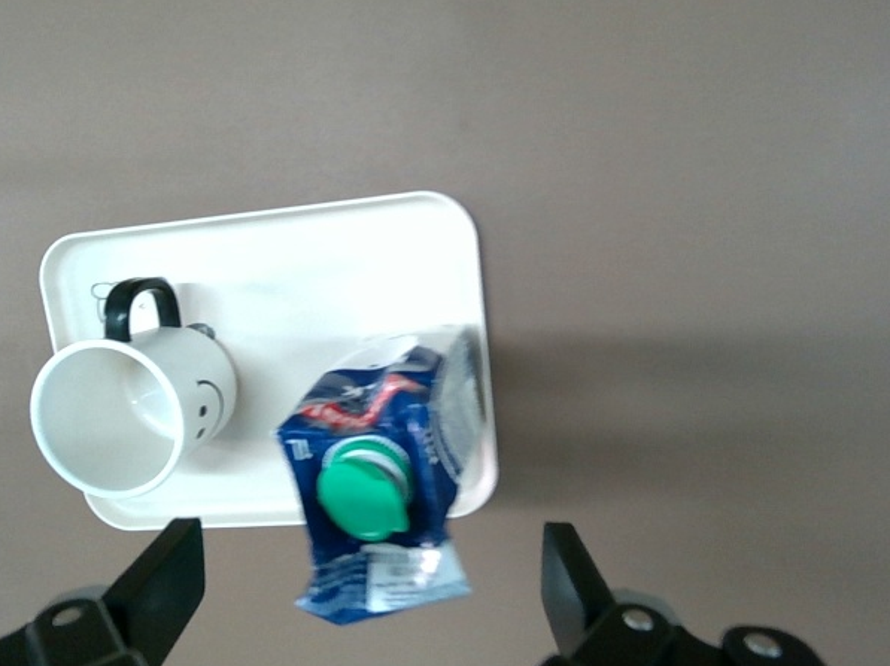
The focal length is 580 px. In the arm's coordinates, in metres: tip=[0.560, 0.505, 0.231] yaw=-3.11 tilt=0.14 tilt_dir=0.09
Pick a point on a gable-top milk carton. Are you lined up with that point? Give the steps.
Gable-top milk carton: pixel (376, 474)
Where the gripper would land: (395, 495)
Offset right in the picture ≈ -0.007 m
Offset up in the picture ≈ 0.007 m
Picture right, in the arm's axes = (cos(yaw), sin(yaw)) = (cos(-3.11), sin(-3.11)) = (-1.000, -0.032)
Picture up, in the arm's axes = (-sin(yaw), cos(yaw)) = (0.032, -1.000)
Move = offset right × picture right + offset up × picture up = -0.007 × (-1.000, -0.032) + 0.007 × (0.032, -1.000) = (0.007, -0.007) m
New position = tip + move = (0.560, 0.505) + (0.007, -0.007) = (0.567, 0.498) m
Distance to move = √(0.007² + (-0.007)²) = 0.010 m
Lined up (within 0.02 m)? 0.010 < 0.02, so yes
